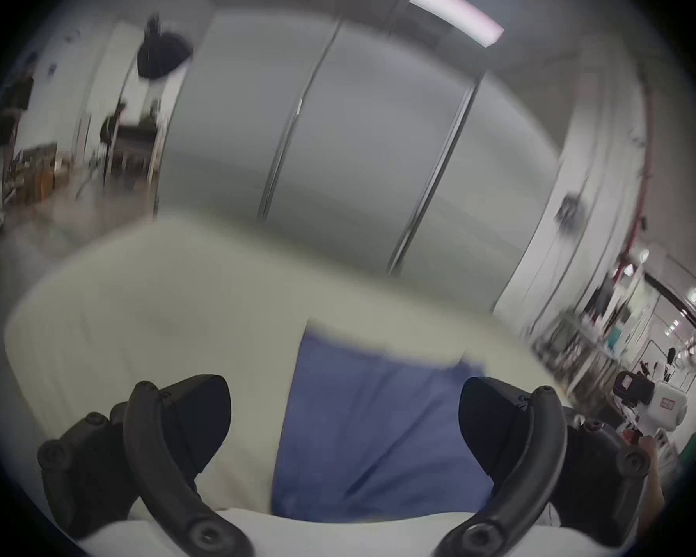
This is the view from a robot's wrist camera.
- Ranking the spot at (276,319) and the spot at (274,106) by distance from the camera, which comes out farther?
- the spot at (274,106)
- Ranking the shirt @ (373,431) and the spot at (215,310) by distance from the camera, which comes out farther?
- the spot at (215,310)
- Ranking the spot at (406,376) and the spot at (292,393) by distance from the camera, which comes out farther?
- the spot at (406,376)
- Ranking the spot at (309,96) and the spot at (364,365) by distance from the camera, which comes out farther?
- the spot at (309,96)
